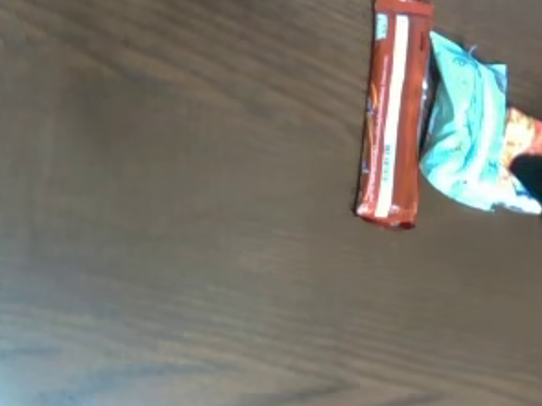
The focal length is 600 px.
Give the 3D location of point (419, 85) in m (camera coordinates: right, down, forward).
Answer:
(0.111, -0.087, 0.462)

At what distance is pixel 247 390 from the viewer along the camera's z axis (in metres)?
0.41

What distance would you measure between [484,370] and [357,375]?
0.387ft

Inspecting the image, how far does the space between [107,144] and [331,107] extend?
0.17 meters

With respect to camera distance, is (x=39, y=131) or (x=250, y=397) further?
(x=250, y=397)

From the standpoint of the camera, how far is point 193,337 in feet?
1.33

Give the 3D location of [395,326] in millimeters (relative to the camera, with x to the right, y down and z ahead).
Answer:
(97, 96, 461)

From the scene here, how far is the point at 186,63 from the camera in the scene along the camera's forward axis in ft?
1.37

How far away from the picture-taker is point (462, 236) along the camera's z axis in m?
0.49

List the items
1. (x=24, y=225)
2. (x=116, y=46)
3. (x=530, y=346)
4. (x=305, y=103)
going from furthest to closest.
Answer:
(x=530, y=346)
(x=305, y=103)
(x=116, y=46)
(x=24, y=225)

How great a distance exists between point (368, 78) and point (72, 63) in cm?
21.7

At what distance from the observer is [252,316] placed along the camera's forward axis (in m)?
0.42

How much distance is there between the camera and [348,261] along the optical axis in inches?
17.73

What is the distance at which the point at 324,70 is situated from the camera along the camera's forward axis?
17.87 inches

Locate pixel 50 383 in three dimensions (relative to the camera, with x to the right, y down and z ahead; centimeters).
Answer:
(-14.2, 11.5, 36.9)

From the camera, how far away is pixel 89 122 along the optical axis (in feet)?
1.28

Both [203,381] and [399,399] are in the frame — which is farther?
[399,399]

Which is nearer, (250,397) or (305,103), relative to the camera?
(250,397)

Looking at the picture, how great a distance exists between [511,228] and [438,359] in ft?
0.42

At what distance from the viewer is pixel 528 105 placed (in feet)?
1.71

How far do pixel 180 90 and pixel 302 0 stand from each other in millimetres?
116

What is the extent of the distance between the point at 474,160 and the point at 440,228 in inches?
2.33

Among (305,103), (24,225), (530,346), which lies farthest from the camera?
(530,346)
